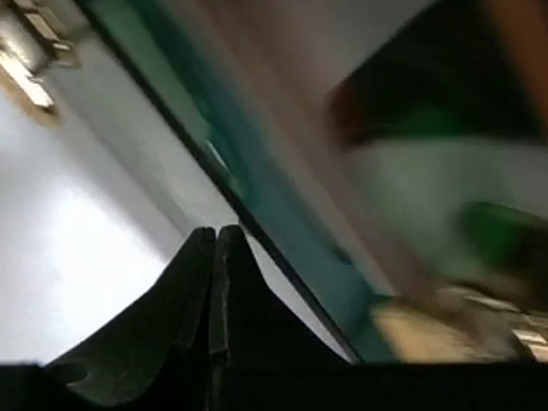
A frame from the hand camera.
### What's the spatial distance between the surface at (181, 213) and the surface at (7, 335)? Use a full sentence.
The distance separating the surface at (181, 213) and the surface at (7, 335) is roughly 6.3 cm.

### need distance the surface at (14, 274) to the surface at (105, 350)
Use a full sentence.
distance from the surface at (14, 274) to the surface at (105, 350) is roughly 12.8 cm

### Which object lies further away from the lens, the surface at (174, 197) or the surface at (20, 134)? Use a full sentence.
When the surface at (174, 197) and the surface at (20, 134) are compared by camera distance, the farther is the surface at (174, 197).

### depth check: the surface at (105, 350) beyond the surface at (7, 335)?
no

